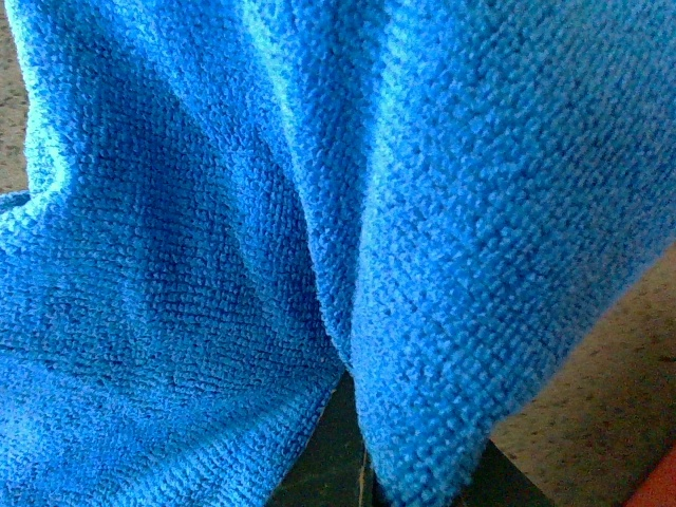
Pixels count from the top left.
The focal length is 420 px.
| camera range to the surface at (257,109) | 2.9 in. |
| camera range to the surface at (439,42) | 2.1 in. |
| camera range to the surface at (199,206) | 3.1 in. |
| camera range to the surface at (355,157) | 2.5 in. |
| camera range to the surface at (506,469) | 2.4 in. |
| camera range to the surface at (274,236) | 3.1 in. |
